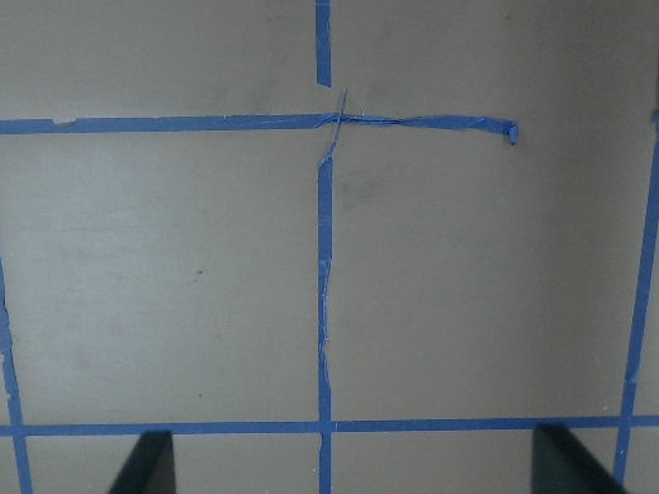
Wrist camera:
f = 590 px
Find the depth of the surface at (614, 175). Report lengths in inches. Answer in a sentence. The surface at (614, 175) is at a depth of 16.8 in.
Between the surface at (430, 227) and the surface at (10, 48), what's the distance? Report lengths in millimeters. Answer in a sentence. The surface at (430, 227) and the surface at (10, 48) sit about 316 mm from each other.
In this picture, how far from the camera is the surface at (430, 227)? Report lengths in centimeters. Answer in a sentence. The surface at (430, 227) sits 43.1 cm from the camera.
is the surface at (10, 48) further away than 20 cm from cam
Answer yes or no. Yes.
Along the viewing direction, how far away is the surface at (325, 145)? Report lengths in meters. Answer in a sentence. The surface at (325, 145) sits 0.412 m from the camera.
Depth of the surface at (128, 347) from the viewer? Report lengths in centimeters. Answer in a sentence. Seen from the camera, the surface at (128, 347) lies at a depth of 44.7 cm.
